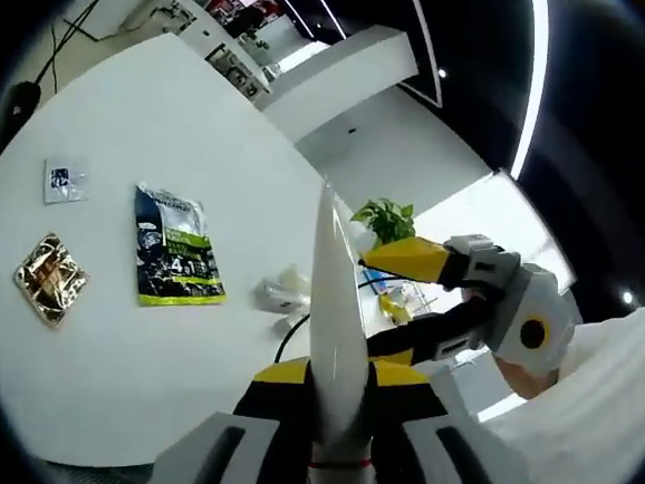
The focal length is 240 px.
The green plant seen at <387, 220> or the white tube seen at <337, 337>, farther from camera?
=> green plant
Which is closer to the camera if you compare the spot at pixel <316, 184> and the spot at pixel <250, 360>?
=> spot at pixel <250, 360>
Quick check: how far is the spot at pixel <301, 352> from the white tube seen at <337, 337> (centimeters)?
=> 29.1
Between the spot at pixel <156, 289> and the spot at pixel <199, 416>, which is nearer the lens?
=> spot at pixel <199, 416>
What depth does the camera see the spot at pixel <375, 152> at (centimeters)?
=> 304.8
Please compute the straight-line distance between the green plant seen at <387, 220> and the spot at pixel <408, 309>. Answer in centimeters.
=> 46.5
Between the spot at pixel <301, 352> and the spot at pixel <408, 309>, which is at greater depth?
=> spot at pixel <408, 309>
